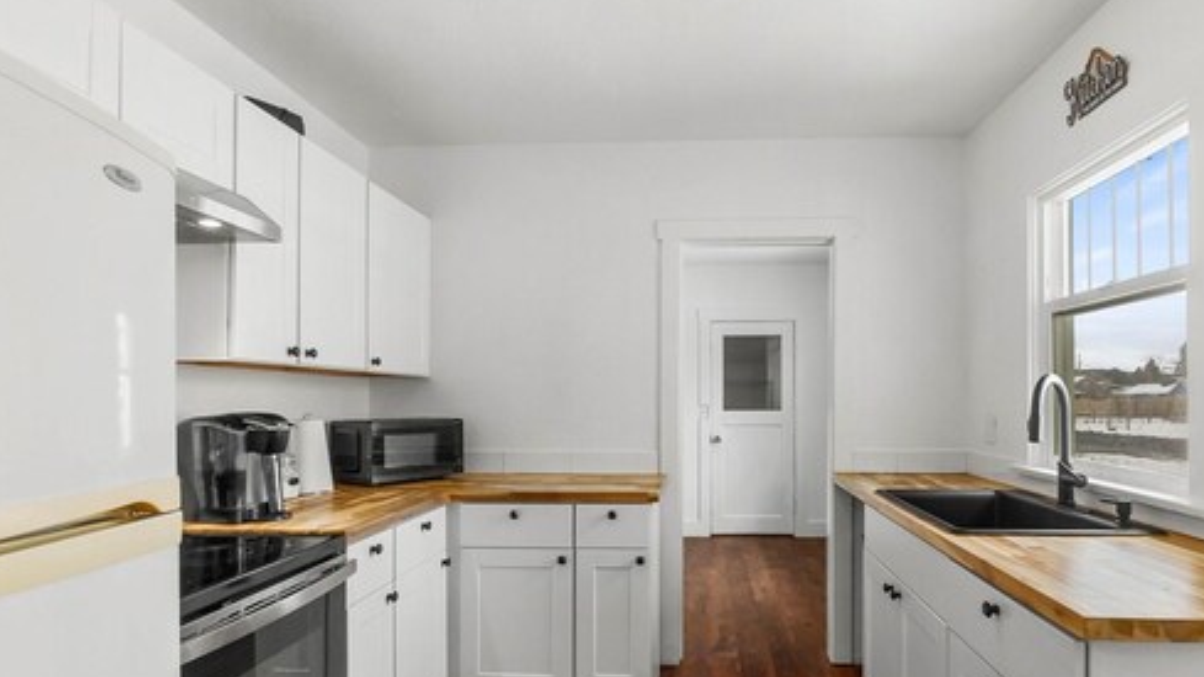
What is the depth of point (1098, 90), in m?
2.096
